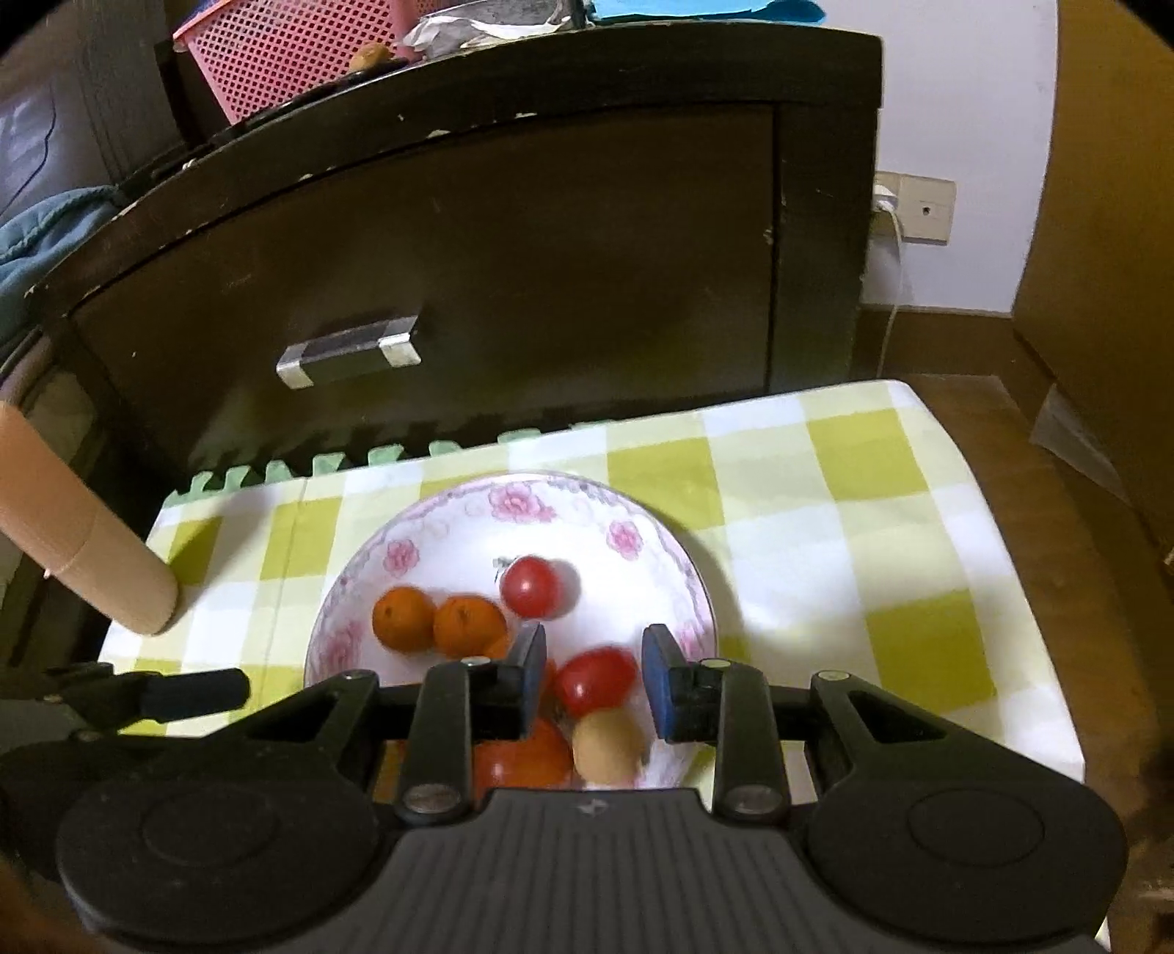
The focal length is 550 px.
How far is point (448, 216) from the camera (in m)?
0.22
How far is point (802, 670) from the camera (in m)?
0.21
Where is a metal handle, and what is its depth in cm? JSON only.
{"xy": [381, 346], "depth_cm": 25.3}
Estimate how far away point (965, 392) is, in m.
0.67
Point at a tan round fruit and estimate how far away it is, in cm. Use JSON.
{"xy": [605, 740], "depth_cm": 18.1}
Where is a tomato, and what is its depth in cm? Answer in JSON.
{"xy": [532, 588], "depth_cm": 23.0}
